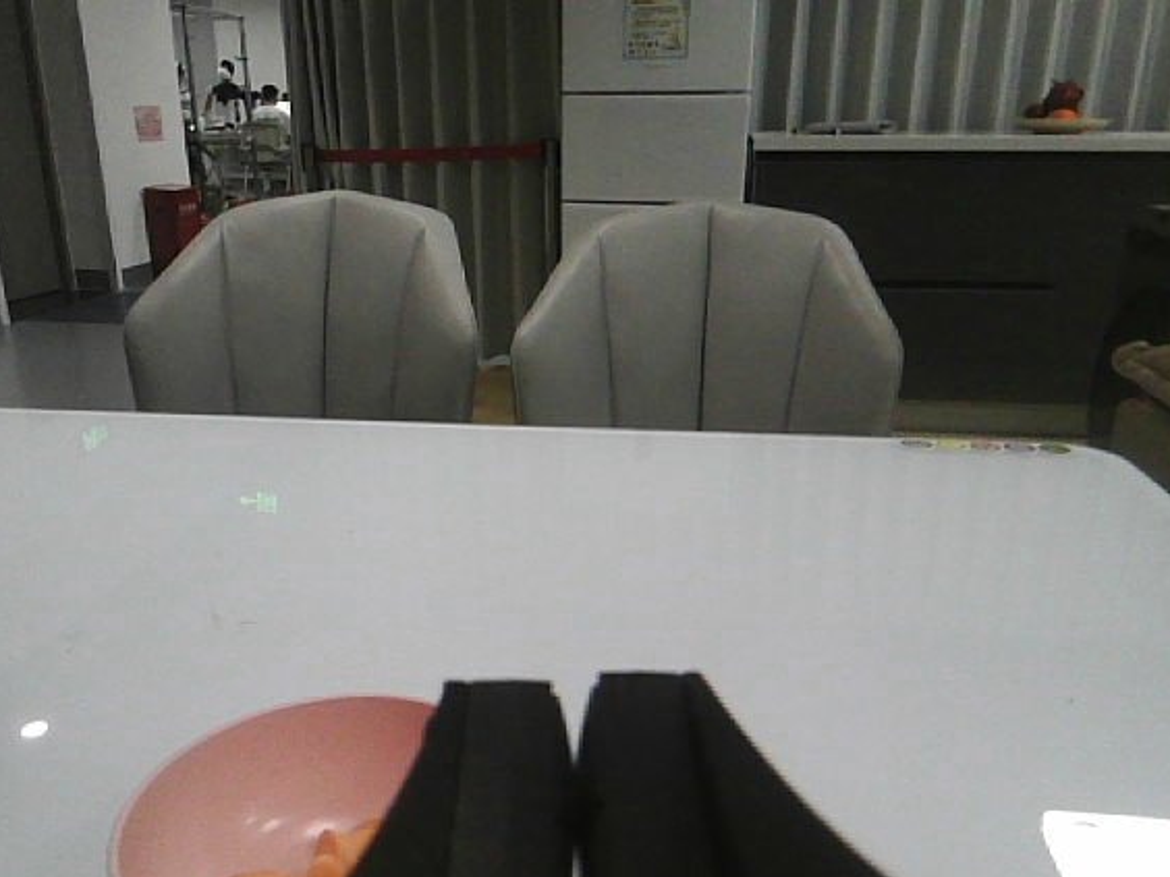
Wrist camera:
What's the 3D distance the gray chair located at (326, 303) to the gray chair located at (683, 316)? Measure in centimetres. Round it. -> 50 cm
